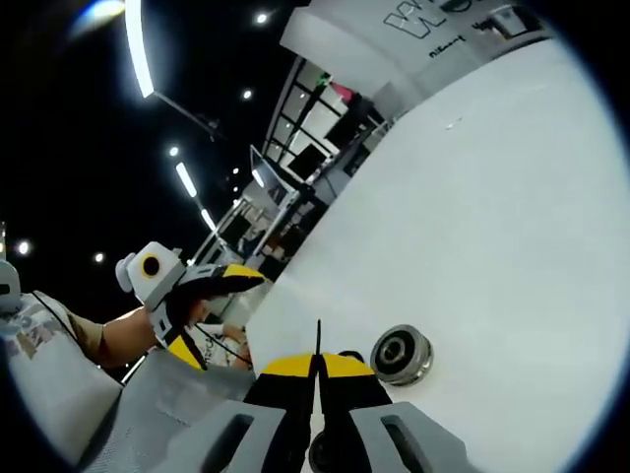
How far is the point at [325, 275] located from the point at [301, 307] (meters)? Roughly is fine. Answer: Somewhere around 0.07 m.
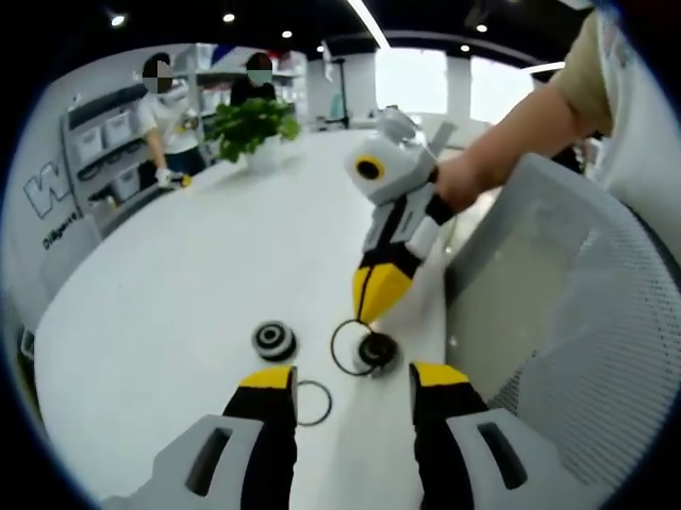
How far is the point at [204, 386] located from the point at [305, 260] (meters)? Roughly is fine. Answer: Somewhere around 0.22 m.
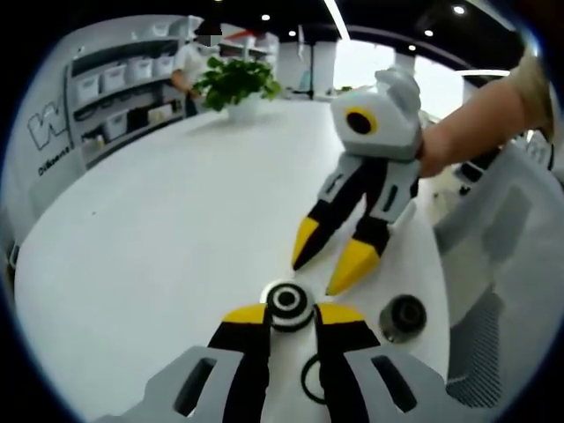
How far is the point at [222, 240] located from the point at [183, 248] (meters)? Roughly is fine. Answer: Somewhere around 0.05 m.
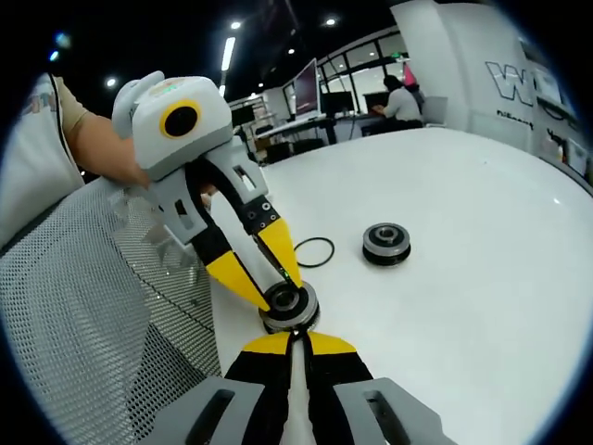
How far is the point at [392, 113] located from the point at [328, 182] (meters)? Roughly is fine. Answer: Somewhere around 1.93 m.
